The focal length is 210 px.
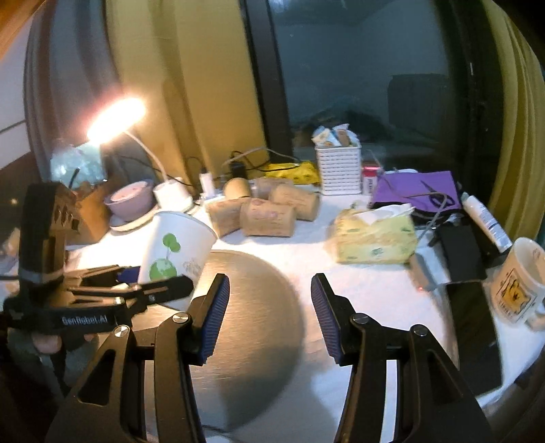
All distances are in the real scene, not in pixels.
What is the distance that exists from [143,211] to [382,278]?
590mm

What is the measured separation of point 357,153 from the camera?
422 millimetres

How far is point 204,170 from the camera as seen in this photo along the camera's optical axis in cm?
52.7

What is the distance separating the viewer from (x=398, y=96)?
0.513 m

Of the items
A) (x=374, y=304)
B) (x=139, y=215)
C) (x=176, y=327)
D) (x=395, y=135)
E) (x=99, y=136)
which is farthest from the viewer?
(x=395, y=135)

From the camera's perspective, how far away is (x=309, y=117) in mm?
543

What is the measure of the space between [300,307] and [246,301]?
72 millimetres

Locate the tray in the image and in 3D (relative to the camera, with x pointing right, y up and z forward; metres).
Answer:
[259,307], at (-0.014, -0.109, 0.255)

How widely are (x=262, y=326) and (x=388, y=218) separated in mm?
220

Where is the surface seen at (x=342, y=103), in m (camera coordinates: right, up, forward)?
(0.216, 0.353, 0.525)

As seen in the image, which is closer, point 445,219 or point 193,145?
point 445,219

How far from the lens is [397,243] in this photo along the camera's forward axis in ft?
0.811

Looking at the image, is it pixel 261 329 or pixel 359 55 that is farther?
pixel 359 55

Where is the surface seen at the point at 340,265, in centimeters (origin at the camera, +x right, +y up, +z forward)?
(10.4, -6.3, 29.4)

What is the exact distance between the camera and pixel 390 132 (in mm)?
580

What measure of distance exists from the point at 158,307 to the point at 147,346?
25.4cm

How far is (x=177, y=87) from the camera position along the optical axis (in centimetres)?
42.3

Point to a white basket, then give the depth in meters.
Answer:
[339,167], 0.448 meters

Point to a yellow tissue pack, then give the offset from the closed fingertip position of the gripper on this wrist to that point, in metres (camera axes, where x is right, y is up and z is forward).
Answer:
[375, 235], offset (0.142, 0.019, 0.130)

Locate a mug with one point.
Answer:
(521,279)

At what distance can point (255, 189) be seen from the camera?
0.495 meters
